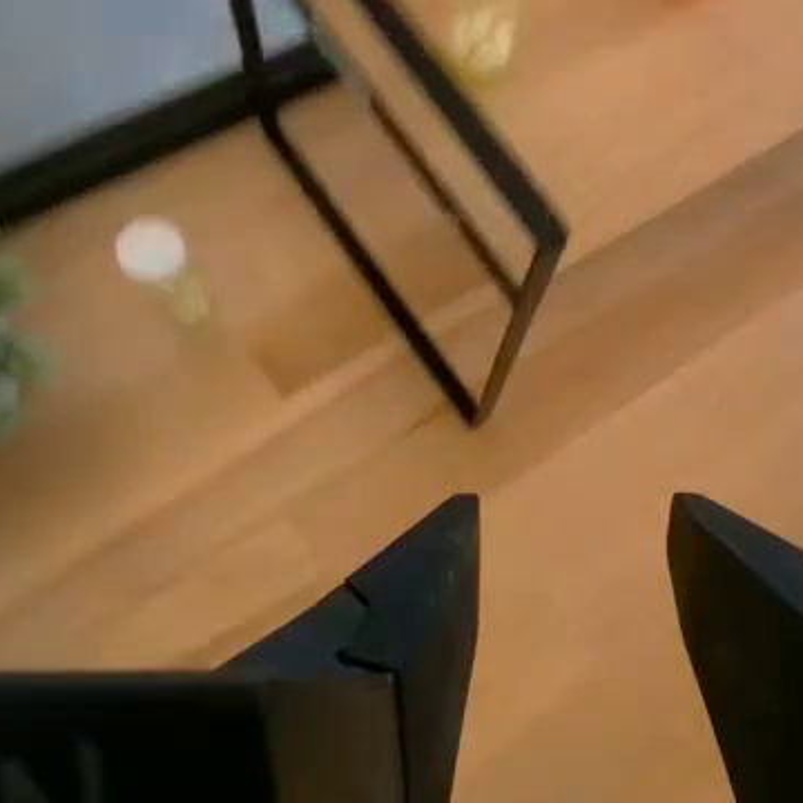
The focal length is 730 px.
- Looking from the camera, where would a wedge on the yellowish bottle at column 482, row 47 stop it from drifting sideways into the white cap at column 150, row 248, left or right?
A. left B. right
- A
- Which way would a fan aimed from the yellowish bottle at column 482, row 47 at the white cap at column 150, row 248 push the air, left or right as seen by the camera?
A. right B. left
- B
